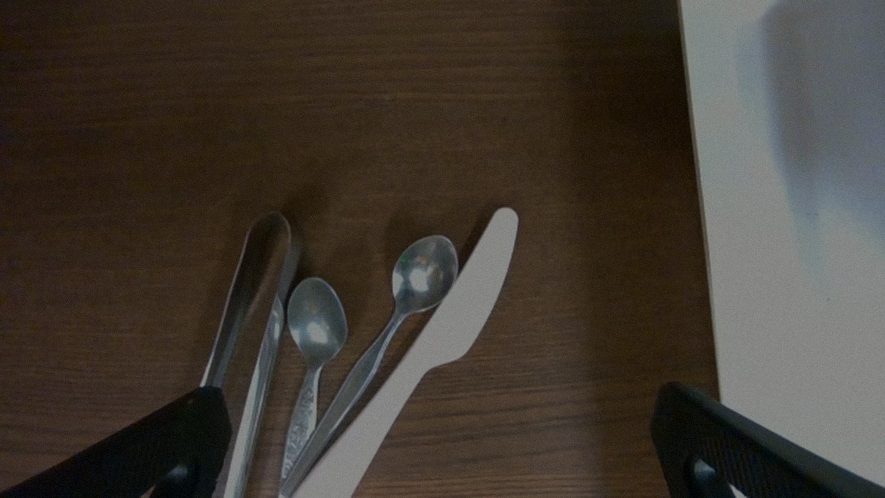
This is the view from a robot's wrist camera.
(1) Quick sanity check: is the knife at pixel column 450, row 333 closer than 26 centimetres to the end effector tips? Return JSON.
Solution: {"estimate": true}
